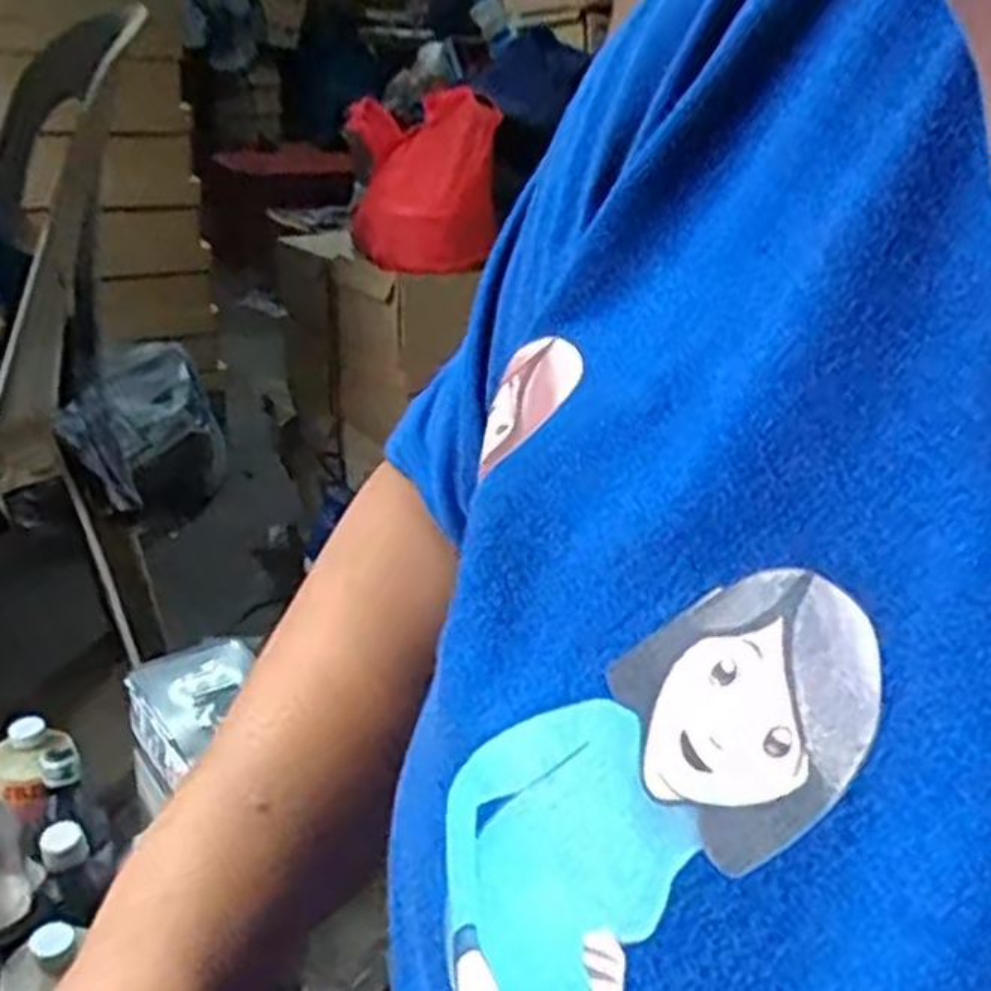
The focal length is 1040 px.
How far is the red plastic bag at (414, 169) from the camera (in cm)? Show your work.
Endpoints: (441, 88), (441, 274)
Physical size ≈ 20.4 cm
Size in the image = 274 − 88 = 186 px
Distance = focal length × physical size / size in the image = 1040 × 20.4 / 186 = 114.1 cm
